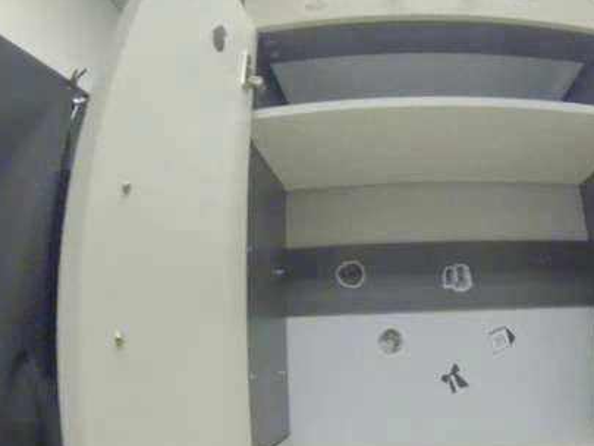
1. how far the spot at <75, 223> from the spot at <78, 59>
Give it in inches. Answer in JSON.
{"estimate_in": 86.2}
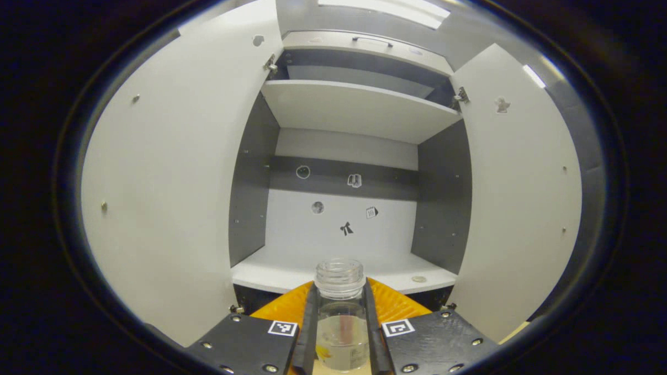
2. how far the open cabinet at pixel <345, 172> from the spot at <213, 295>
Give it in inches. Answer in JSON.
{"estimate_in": 20.4}
